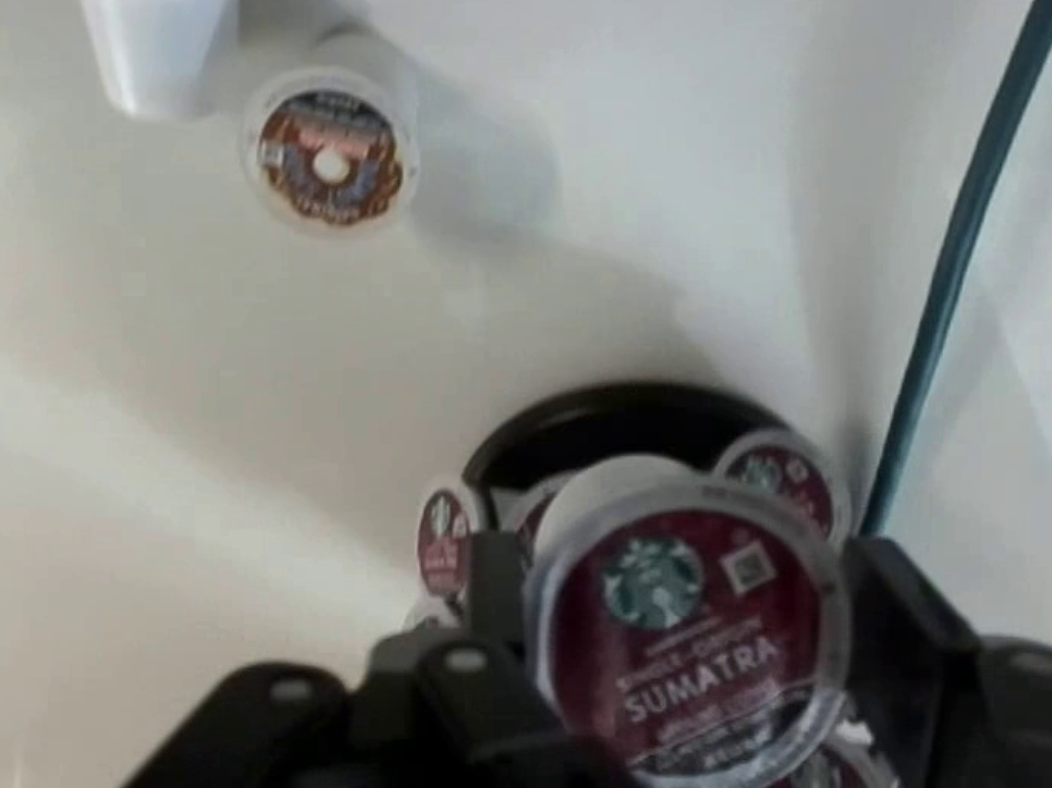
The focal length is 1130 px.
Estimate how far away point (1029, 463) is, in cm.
41.9
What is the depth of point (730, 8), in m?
0.318
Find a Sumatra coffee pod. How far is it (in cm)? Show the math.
Position in the image: (687, 598)
Edge pixels: (591, 511), (805, 758)
Apparent span = √((805 − 591)² + (758 − 511)²) = 327 px
Real span ≈ 5.0 cm
Depth = focal length × real span / apparent span = 1130 × 5.0 / 327 = 17.3 cm
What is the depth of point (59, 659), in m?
0.572
